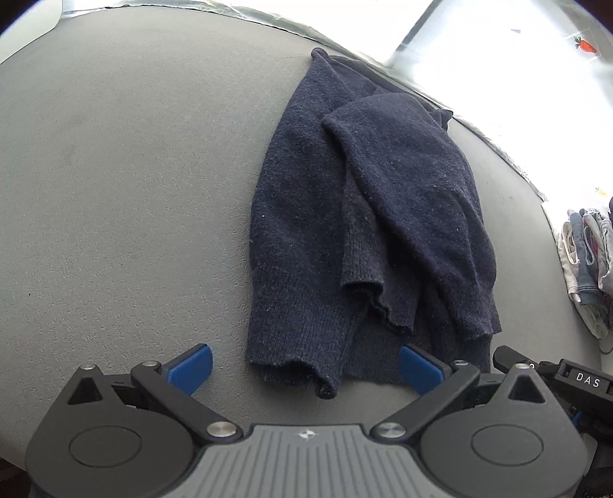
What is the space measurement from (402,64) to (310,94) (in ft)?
1.206

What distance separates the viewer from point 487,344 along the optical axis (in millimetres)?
200

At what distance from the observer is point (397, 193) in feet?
0.748

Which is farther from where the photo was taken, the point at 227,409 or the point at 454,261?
the point at 454,261

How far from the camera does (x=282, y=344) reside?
6.08 inches

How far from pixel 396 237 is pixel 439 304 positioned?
0.062m

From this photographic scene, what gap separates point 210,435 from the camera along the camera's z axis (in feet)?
0.190

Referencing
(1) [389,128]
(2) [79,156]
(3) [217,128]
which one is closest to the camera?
(2) [79,156]

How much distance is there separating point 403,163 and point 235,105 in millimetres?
186

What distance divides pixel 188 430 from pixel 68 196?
0.205 metres

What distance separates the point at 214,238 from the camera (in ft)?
0.623

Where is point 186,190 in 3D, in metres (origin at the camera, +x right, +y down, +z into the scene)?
(-0.090, -0.066, 0.196)

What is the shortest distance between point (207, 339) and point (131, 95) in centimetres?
26.9

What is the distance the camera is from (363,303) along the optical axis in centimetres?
18.1

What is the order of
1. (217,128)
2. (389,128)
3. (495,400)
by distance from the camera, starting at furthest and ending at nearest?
(389,128) > (217,128) > (495,400)

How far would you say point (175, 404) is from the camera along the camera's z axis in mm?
69

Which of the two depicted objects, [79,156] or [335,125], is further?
[335,125]

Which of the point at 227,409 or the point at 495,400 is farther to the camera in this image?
the point at 227,409

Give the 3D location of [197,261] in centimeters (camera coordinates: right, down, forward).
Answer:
(-7.1, -1.1, 17.8)

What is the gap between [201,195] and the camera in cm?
20.0

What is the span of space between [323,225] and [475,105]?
24.42 inches

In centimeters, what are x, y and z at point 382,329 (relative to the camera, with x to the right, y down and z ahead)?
(5.7, 3.7, 20.1)

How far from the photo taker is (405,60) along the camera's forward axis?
1.475 feet
